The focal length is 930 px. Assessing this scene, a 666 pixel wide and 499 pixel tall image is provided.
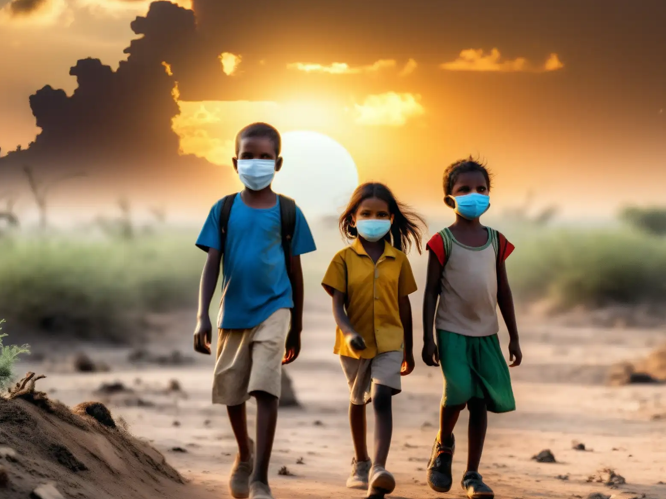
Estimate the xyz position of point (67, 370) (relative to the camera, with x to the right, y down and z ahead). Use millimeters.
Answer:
(-4229, 1928, 14961)

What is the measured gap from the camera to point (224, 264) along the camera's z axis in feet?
18.6

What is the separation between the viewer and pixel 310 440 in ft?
30.0

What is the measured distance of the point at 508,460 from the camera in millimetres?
8516

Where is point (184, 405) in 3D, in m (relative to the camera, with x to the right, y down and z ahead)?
(-1.78, 1.88, 11.29)

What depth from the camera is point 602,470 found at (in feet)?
25.7

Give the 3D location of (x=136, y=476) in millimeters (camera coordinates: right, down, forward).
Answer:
(-1254, 1452, 6005)

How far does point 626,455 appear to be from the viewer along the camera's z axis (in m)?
8.74

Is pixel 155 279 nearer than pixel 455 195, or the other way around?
pixel 455 195

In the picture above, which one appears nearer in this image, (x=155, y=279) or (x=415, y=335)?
(x=415, y=335)

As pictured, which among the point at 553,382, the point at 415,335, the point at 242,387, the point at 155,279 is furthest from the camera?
the point at 155,279

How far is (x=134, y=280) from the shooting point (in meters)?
23.0

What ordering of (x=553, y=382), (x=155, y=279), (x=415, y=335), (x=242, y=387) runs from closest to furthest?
(x=242, y=387), (x=553, y=382), (x=415, y=335), (x=155, y=279)

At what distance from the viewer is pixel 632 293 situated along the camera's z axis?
22.3m

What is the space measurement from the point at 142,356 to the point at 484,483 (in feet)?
39.1

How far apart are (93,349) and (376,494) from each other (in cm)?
1397

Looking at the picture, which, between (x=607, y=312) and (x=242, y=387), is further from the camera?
(x=607, y=312)

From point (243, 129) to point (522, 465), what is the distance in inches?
168

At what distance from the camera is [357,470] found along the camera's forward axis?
6.28 meters

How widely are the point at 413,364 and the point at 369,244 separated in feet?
2.85

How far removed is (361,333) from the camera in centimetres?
602

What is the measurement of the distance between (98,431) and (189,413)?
176 inches

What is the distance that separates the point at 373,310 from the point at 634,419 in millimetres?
6012
